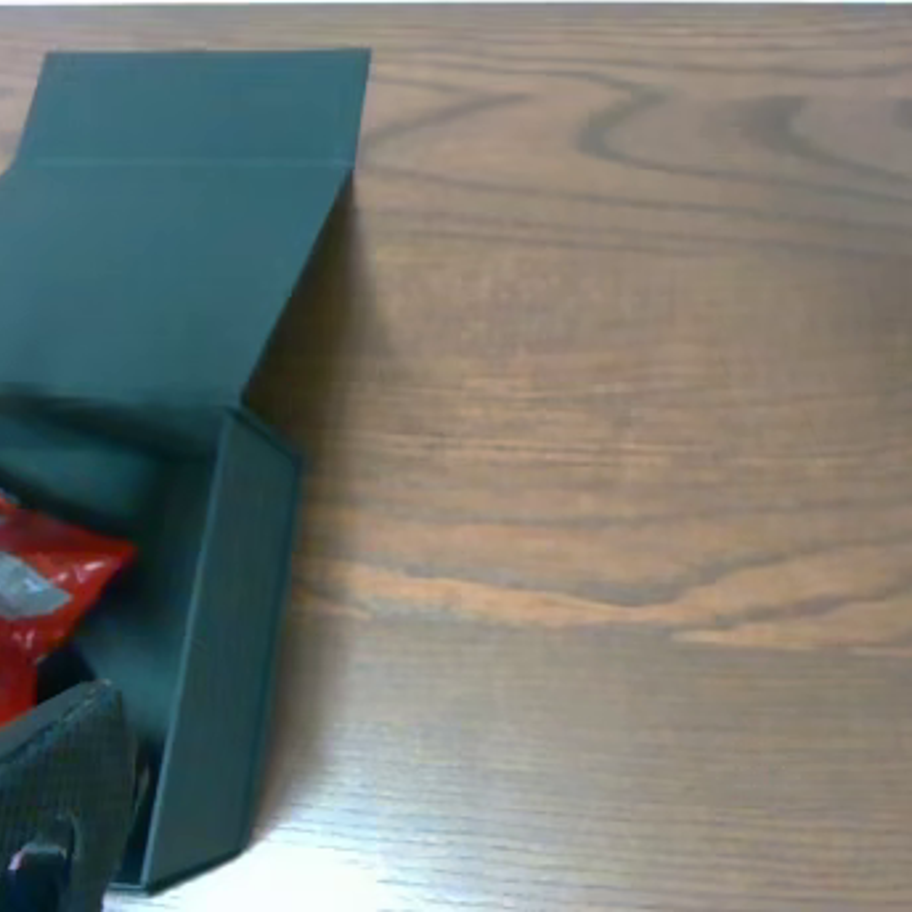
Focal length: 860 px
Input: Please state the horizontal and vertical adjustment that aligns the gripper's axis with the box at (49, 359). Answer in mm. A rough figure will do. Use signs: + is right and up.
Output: [-212, -53]
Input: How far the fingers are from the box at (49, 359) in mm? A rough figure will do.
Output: 350
